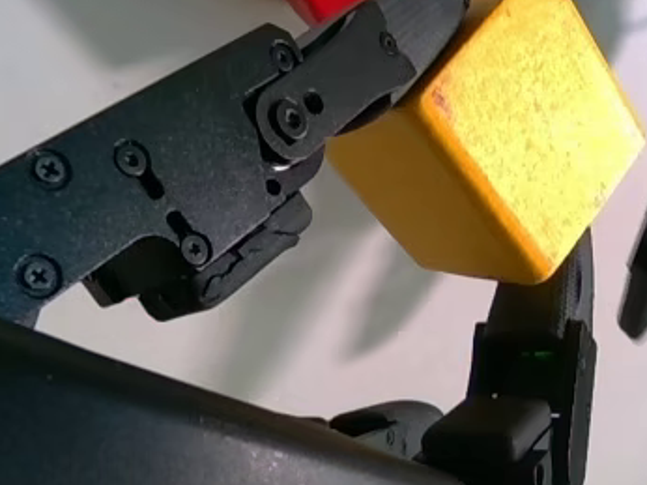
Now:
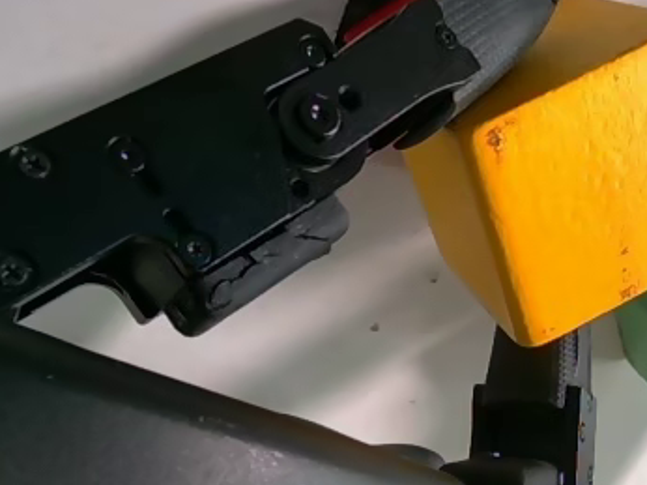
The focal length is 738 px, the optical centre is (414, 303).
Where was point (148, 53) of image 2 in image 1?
out of view
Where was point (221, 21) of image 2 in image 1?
out of view
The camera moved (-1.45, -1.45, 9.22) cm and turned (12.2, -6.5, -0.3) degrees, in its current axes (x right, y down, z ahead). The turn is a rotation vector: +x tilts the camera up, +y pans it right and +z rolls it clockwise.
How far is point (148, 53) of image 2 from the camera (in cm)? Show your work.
Match in image 1: out of view, so can't triangulate
Depth ≈ 18.4 cm
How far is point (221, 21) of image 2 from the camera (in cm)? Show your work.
Match in image 1: out of view, so can't triangulate
Depth ≈ 18.6 cm
